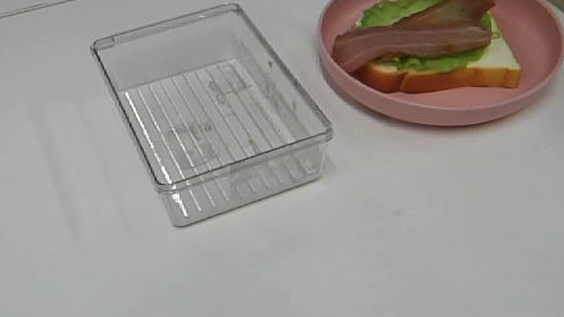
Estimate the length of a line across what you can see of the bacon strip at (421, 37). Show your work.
Actual size: about 12.5 cm
Edges: (333, 54), (481, 27)
Size in pixels = sqrt((481 - 333)^2 + (54 - 27)^2) = 150 px
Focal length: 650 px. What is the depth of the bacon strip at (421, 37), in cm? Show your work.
Depth = focal length * actual size / size in pixels = 650 * 12.5 / 150 = 54.2 cm
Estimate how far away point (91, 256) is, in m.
0.46
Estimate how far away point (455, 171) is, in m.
0.50
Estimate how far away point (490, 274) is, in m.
0.44
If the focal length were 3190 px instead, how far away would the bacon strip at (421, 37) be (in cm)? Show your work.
Depth = focal length * actual size / size in pixels = 3190 * 12.5 / 150 = 265.8 cm
